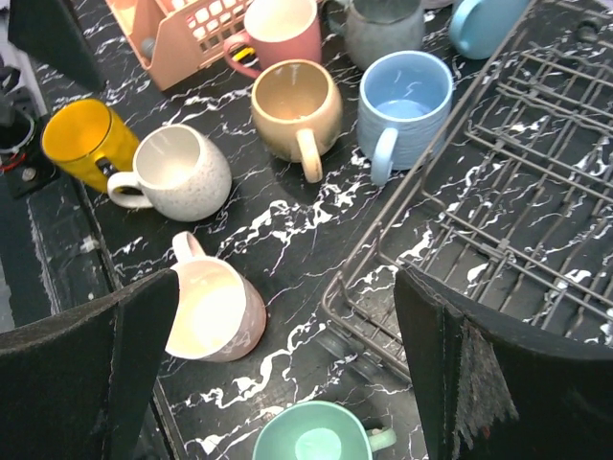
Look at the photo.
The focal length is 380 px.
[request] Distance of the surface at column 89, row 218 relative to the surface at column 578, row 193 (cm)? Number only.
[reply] 57.6
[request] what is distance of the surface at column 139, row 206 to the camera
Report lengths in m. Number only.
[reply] 0.447
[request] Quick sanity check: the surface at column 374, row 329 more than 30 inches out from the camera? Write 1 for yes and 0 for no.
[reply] 0
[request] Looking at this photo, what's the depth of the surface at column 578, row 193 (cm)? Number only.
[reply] 39.6
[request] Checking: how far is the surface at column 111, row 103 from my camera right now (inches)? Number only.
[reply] 21.6
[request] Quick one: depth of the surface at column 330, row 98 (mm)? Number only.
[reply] 383
